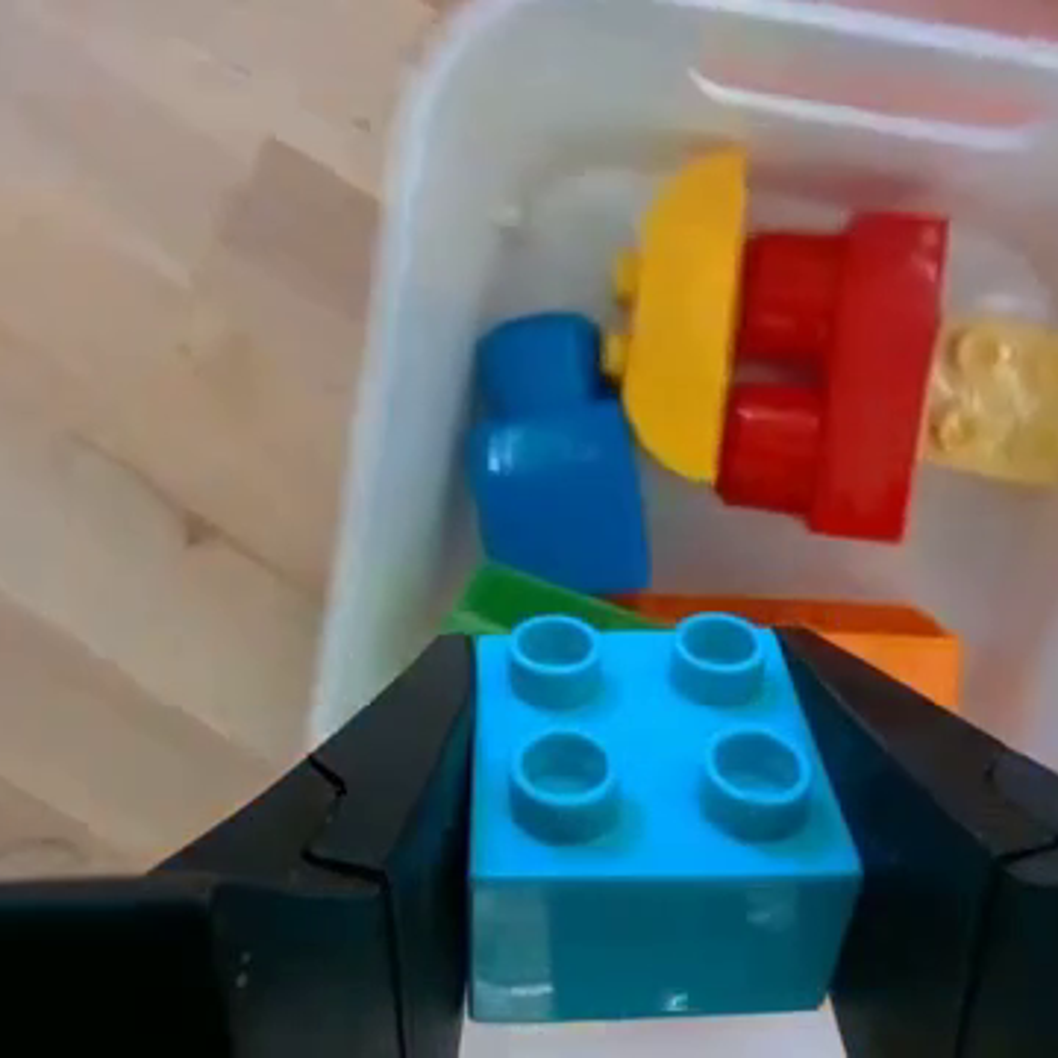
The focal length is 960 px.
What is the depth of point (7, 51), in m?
0.226
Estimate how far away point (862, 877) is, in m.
0.078
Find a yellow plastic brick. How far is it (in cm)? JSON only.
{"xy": [1012, 368], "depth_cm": 19.9}
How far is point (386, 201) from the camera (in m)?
0.223
